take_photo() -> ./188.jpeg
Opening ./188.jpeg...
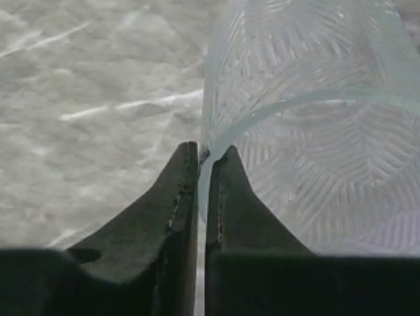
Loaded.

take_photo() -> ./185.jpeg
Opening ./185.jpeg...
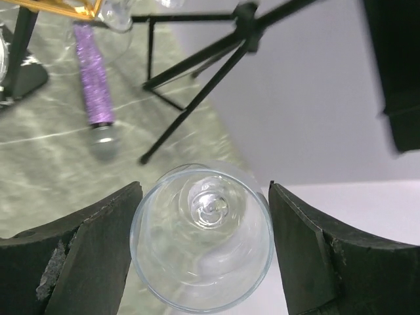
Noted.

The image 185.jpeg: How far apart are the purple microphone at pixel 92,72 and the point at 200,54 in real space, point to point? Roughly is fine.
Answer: approximately 19 centimetres
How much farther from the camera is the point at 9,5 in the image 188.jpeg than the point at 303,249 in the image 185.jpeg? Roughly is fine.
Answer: 14 centimetres
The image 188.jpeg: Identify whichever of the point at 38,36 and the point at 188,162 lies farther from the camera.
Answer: the point at 38,36
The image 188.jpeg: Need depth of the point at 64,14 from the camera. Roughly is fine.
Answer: approximately 23 centimetres
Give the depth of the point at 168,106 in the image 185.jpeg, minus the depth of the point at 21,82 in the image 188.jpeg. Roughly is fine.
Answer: 35 centimetres
